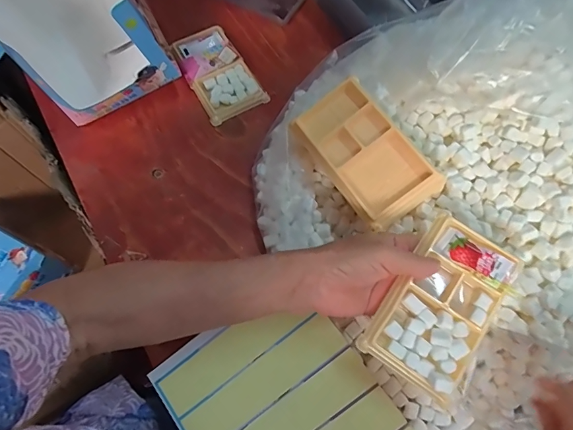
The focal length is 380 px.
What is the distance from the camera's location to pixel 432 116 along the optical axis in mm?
401

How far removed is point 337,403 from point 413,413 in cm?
6.8

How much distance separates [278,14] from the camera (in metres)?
0.546

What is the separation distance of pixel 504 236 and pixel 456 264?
8.5 cm

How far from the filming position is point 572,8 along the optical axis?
1.058ft

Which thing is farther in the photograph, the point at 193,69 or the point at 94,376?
the point at 193,69

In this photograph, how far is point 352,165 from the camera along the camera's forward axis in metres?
0.356

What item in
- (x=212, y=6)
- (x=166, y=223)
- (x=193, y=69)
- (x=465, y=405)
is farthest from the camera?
(x=212, y=6)

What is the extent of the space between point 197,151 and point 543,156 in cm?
36.5

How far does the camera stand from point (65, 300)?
293mm

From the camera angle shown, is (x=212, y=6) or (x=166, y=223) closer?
(x=166, y=223)

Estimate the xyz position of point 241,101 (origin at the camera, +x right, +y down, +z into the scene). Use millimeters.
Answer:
(-56, -143, 481)

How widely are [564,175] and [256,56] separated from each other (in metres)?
0.386

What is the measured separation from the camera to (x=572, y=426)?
23.0 centimetres

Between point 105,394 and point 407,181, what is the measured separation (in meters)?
0.391

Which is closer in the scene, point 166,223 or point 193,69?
point 166,223

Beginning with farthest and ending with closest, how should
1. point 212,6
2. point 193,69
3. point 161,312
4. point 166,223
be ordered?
1. point 212,6
2. point 193,69
3. point 166,223
4. point 161,312

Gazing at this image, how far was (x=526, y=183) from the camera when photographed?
1.149 ft

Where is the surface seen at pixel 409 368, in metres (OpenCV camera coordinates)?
(0.093, 0.116, 0.287)

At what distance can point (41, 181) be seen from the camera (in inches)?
28.02

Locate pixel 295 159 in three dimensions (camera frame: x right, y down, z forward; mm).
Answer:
(9, -59, 401)

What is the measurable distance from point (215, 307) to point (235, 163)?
21.3 cm

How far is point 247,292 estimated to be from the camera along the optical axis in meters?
0.291
